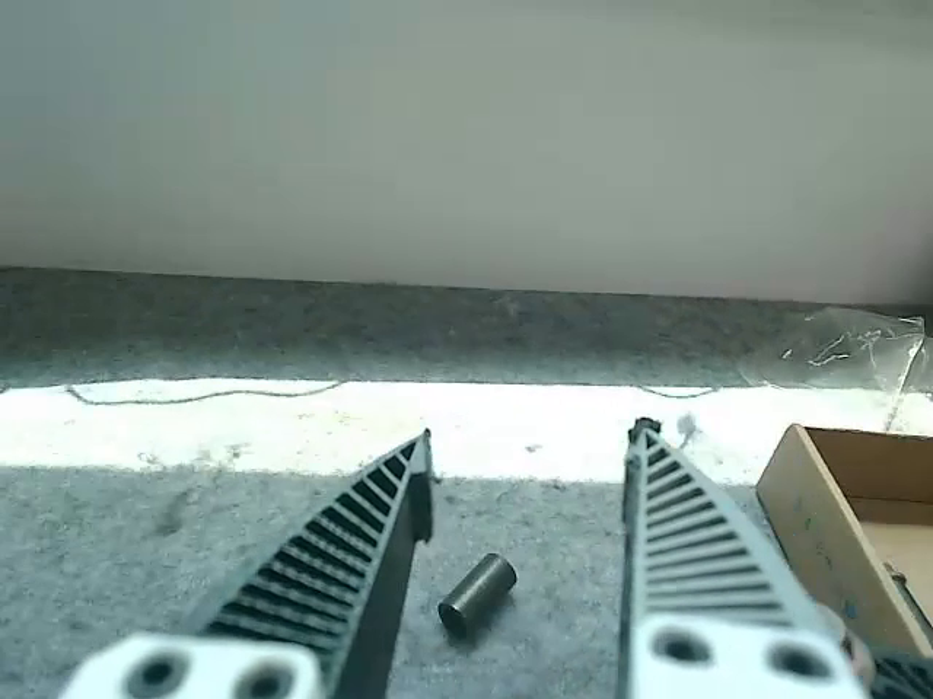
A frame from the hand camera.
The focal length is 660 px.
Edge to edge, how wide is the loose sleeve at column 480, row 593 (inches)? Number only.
0.7

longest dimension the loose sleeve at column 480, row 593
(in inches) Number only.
1.5

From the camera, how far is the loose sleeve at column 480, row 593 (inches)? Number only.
10.8

